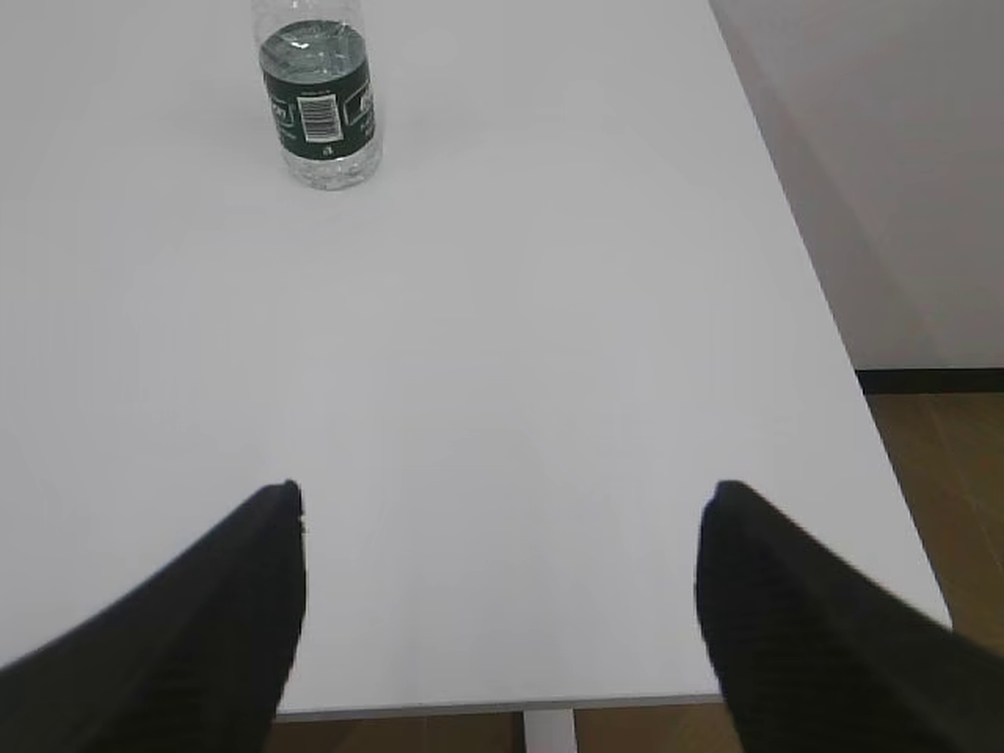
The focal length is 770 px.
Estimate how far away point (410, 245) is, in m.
0.46
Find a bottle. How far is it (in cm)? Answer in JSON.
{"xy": [311, 46], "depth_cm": 40.8}
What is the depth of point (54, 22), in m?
0.57
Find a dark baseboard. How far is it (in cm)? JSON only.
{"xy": [876, 380], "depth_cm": 126.1}
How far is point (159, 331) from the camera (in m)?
0.41
